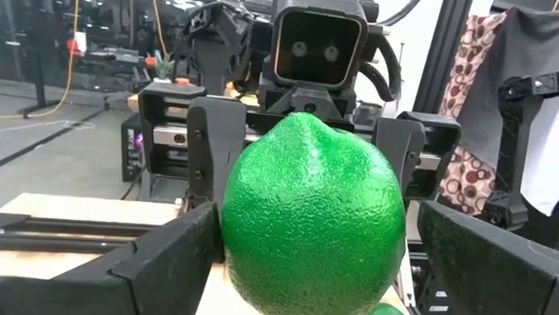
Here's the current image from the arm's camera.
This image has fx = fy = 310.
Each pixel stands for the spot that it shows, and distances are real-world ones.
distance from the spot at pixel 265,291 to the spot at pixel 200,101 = 10 centimeters
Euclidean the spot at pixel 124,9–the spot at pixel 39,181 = 222 centimeters
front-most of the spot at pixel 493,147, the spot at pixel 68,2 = the spot at pixel 493,147
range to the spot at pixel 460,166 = 247 centimeters
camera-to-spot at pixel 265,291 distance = 9 centimeters
